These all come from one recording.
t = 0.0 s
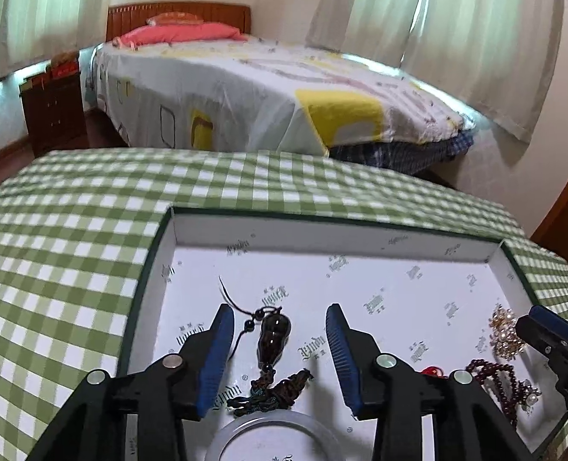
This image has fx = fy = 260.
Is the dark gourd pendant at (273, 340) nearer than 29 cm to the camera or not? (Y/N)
Y.
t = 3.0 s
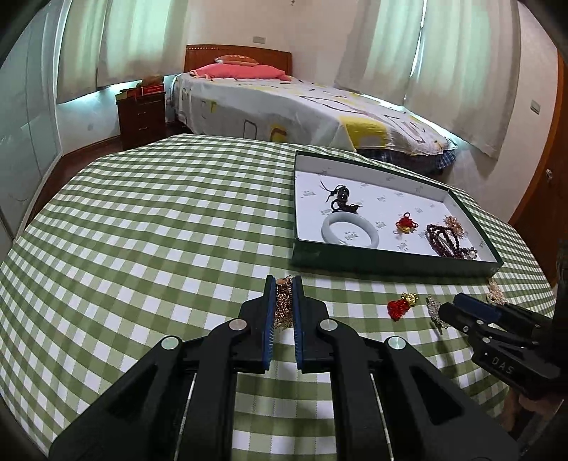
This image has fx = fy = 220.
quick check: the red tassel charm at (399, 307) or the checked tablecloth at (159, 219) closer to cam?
The red tassel charm.
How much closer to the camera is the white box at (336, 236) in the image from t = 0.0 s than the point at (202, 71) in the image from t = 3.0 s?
133.3 cm.
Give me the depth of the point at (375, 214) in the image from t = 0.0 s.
24.5 cm.
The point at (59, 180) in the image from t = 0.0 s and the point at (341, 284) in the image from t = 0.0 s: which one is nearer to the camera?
The point at (341, 284) in the image from t = 0.0 s.
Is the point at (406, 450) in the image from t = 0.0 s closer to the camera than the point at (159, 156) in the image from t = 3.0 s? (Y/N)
Y.
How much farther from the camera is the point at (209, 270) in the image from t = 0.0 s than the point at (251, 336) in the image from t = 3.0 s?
10.7 cm.
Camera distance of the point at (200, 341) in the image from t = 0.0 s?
8.7 cm.
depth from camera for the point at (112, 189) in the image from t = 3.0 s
26.2 cm.
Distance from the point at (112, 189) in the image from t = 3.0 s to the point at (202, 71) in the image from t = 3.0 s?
195.1 cm.
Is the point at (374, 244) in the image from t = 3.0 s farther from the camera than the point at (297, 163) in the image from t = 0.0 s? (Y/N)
N.
